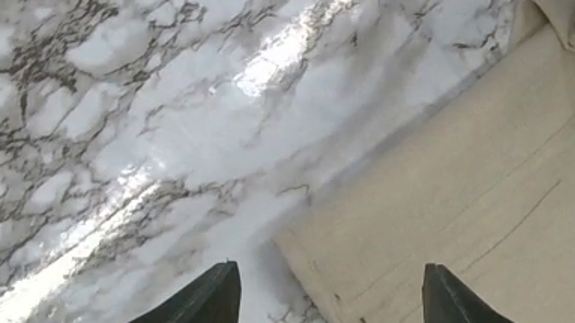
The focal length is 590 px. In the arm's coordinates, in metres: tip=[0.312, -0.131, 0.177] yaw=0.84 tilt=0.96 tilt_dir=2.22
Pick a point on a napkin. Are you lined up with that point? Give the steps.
Napkin: at (547, 212)
Where the gripper would land, going straight down: (261, 258)
Error right in the image ≈ 0.168 m
Error up in the image ≈ 0.025 m
Image right, in the arm's axes = (cos(yaw), sin(yaw)) = (cos(0.84), sin(0.84)) = (0.667, 0.745)
Image up, in the arm's axes = (-sin(yaw), cos(yaw)) = (-0.745, 0.667)
Move = error right × image right + error up × image up = 0.168 × (0.667, 0.745) + 0.025 × (-0.745, 0.667) = (0.093, 0.142) m
Target = tip + move = (0.312, -0.131) + (0.093, 0.142) = (0.405, 0.011) m
Length of the move = √(0.093² + 0.142²) = 0.170 m
Lined up (within 0.02 m)? 0.170 ≥ 0.02, so no
